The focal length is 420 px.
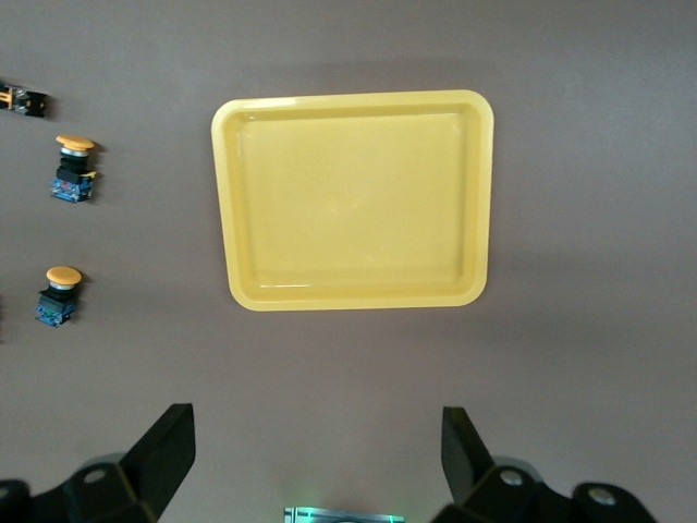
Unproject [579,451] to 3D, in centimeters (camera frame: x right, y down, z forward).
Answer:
(34.4, 28.3, 62.8)

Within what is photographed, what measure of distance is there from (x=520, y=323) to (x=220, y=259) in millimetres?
418

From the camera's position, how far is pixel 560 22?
482 millimetres

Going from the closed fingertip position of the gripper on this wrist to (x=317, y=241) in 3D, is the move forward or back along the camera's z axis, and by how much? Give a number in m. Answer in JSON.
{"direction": "forward", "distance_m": 0.396}

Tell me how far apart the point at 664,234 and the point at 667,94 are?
173 millimetres

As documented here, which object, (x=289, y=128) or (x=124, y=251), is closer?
(x=289, y=128)

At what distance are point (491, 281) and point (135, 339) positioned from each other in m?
0.509

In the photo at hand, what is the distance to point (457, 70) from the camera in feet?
1.637

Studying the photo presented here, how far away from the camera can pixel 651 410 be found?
0.606m

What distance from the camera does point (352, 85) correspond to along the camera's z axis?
50.8 cm

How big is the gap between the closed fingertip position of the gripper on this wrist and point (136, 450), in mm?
68

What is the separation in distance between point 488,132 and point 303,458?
0.535m

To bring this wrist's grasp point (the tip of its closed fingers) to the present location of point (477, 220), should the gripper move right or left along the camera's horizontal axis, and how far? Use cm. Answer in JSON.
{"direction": "right", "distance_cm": 16.8}

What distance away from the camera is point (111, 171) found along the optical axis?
545 mm

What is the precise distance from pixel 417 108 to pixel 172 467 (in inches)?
18.42

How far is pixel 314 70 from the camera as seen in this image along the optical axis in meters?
0.504

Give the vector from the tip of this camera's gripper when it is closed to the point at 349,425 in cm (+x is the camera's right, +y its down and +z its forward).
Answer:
(0.7, 18.3, 46.6)

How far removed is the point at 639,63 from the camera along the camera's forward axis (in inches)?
19.30

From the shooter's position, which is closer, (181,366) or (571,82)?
(571,82)

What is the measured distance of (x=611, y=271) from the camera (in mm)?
555

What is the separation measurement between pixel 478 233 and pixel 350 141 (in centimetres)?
19.8

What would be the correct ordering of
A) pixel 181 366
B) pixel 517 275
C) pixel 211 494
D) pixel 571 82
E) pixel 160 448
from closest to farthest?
1. pixel 160 448
2. pixel 571 82
3. pixel 517 275
4. pixel 181 366
5. pixel 211 494

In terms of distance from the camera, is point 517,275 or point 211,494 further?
point 211,494

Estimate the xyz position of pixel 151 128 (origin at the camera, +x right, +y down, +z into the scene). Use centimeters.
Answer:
(-25.2, -17.1, 52.9)

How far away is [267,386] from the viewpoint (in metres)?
0.617

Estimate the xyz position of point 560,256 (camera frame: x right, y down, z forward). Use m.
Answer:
(0.275, -0.009, 0.552)

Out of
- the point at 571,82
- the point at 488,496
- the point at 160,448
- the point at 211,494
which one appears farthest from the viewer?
the point at 211,494
